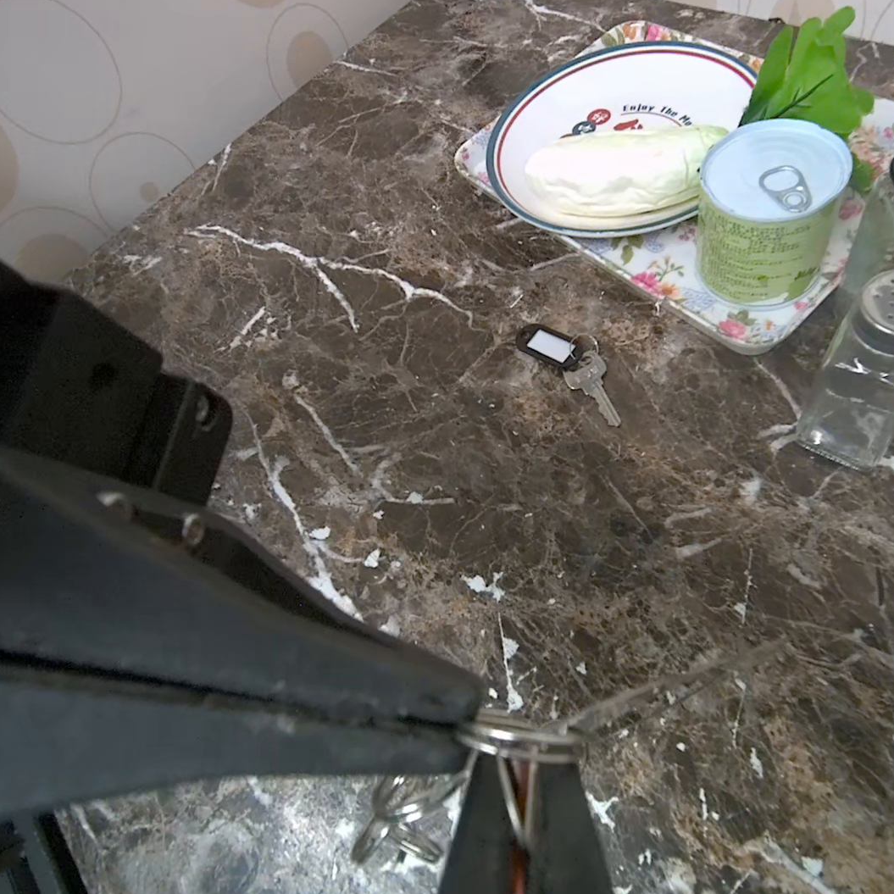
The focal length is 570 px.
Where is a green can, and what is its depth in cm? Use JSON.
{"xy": [777, 169], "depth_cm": 30.2}
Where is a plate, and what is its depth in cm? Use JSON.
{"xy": [653, 85], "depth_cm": 44.2}
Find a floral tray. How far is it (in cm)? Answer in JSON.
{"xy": [653, 261], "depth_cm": 37.2}
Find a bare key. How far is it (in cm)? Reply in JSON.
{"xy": [585, 381], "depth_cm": 34.2}
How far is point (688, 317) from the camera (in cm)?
33.7
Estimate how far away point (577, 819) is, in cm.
7.6
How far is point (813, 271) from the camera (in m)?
0.322
